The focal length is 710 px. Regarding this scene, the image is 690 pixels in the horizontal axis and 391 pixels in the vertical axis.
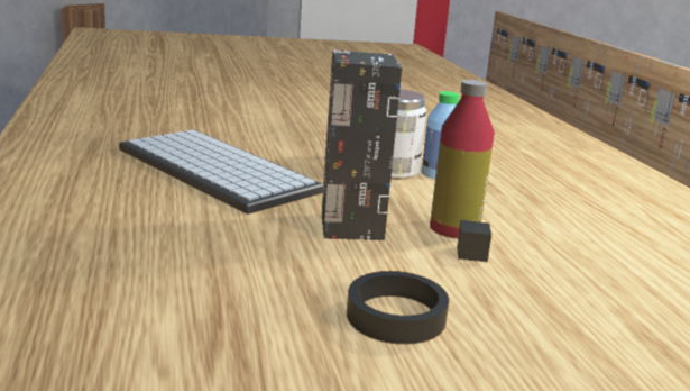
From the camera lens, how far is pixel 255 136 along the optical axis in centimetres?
118.4

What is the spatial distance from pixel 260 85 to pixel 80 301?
941 mm

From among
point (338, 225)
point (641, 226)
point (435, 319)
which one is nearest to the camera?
point (435, 319)

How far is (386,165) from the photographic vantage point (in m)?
0.795

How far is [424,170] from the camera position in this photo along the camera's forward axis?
105.8cm

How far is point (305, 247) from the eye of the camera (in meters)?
0.798

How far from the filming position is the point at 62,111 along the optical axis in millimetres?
1234

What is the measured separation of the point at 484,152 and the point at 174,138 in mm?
499

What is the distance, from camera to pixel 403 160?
1.019 metres

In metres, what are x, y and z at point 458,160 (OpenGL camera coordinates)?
(0.132, 0.041, -0.816)

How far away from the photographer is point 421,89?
164.2 cm

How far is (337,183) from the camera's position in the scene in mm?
799

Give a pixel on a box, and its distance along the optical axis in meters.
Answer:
[359, 144], 0.784 meters

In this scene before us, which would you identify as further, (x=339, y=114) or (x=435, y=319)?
(x=339, y=114)

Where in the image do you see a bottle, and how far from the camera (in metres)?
[462, 162], 0.815 metres

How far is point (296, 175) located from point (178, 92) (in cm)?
55.7

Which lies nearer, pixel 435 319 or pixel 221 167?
pixel 435 319

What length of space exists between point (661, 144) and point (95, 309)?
131.7cm

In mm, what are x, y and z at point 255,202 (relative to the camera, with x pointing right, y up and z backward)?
(-110, -9, -877)
